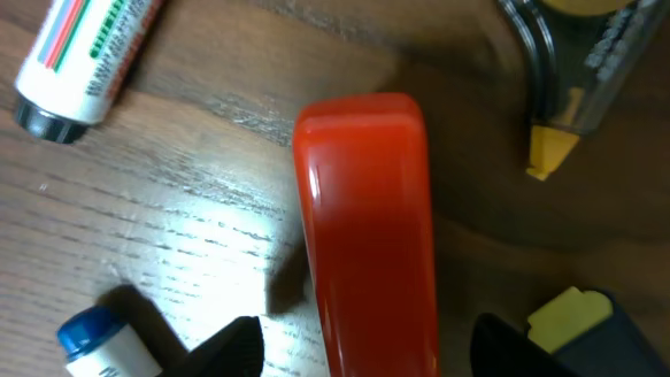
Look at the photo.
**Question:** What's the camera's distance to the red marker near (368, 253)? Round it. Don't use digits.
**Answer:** six centimetres

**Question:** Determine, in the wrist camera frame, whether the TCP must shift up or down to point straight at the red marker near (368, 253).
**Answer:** up

